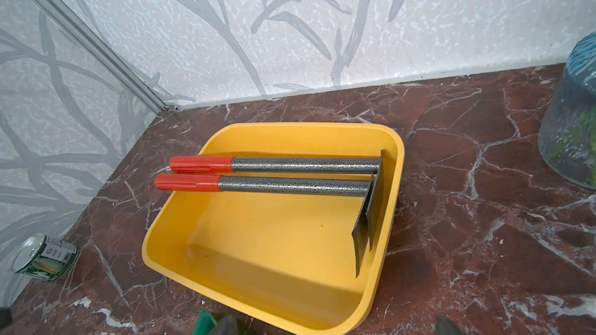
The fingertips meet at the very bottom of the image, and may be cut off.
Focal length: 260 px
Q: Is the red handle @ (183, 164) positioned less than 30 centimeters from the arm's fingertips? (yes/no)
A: no
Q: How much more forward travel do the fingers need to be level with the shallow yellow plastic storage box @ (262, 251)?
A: approx. 235 millimeters
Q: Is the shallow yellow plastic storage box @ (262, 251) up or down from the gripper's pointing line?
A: down
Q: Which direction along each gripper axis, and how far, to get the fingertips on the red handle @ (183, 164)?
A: 241 millimeters to the left, 71 millimeters down and 310 millimeters forward
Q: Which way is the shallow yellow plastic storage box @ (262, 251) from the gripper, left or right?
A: left
